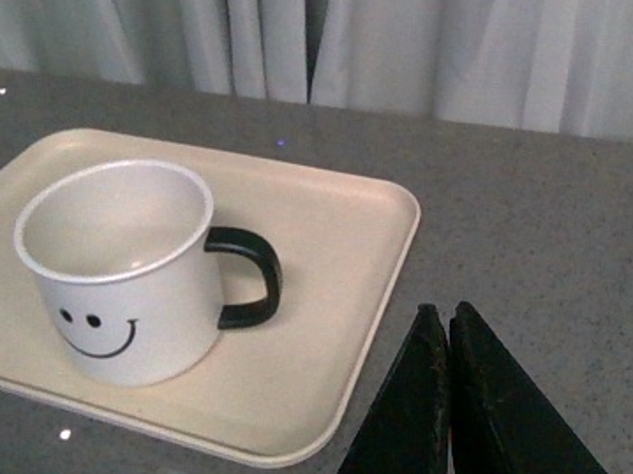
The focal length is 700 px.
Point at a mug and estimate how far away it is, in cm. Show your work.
Pixel: (117, 238)
Edge pixels: (101, 165), (198, 358)
Span in pixels = √((198 - 101)² + (358 - 165)²) = 216 px
Actual span ≈ 11.6 cm
Depth = focal length · actual span / span in pixels = 700 · 11.6 / 216 = 37.6 cm
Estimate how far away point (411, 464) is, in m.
0.068
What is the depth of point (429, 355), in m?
0.085
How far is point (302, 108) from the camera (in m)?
0.608
